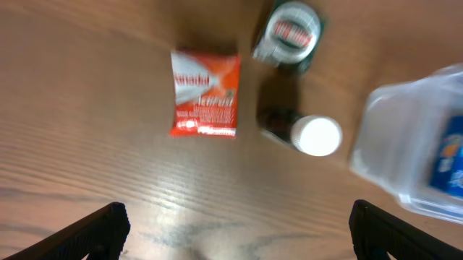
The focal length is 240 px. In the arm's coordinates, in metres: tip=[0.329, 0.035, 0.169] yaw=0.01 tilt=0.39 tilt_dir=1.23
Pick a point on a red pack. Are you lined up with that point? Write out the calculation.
Red pack: at (206, 73)
Where the gripper would land: (210, 145)
Offset right in the image ≈ -0.006 m
Offset up in the image ≈ 0.078 m
Image right, in the arm's axes = (cos(yaw), sin(yaw)) = (cos(0.01), sin(0.01)) = (1.000, 0.010)
Image up, in the arm's axes = (-sin(yaw), cos(yaw)) = (-0.010, 1.000)
Move = offset right × image right + offset up × image up = -0.006 × (1.000, 0.010) + 0.078 × (-0.010, 1.000) = (-0.007, 0.078) m
Target = tip + move = (0.329, 0.035) + (-0.007, 0.078) = (0.322, 0.113) m
Length of the move = √((-0.007)² + 0.078²) = 0.078 m
Lined up (within 0.02 m)? 0.078 ≥ 0.02, so no
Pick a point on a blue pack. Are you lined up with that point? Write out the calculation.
Blue pack: at (447, 170)
Where the gripper would land: (210, 145)
Offset right in the image ≈ 0.291 m
Offset up in the image ≈ -0.031 m
Image right, in the arm's axes = (cos(yaw), sin(yaw)) = (cos(0.01), sin(0.01)) = (1.000, 0.010)
Image up, in the arm's axes = (-sin(yaw), cos(yaw)) = (-0.010, 1.000)
Move = offset right × image right + offset up × image up = 0.291 × (1.000, 0.010) + (-0.031) × (-0.010, 1.000) = (0.291, -0.028) m
Target = tip + move = (0.329, 0.035) + (0.291, -0.028) = (0.620, 0.007) m
Length of the move = √(0.291² + (-0.028)²) = 0.292 m
Lined up (within 0.02 m)? 0.292 ≥ 0.02, so no
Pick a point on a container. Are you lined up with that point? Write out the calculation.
Container: at (410, 107)
Where the gripper would land: (210, 145)
Offset right in the image ≈ 0.182 m
Offset up in the image ≈ 0.045 m
Image right, in the arm's axes = (cos(yaw), sin(yaw)) = (cos(0.01), sin(0.01)) = (1.000, 0.010)
Image up, in the arm's axes = (-sin(yaw), cos(yaw)) = (-0.010, 1.000)
Move = offset right × image right + offset up × image up = 0.182 × (1.000, 0.010) + 0.045 × (-0.010, 1.000) = (0.182, 0.047) m
Target = tip + move = (0.329, 0.035) + (0.182, 0.047) = (0.511, 0.082) m
Length of the move = √(0.182² + 0.047²) = 0.188 m
Lined up (within 0.02 m)? 0.188 ≥ 0.02, so no
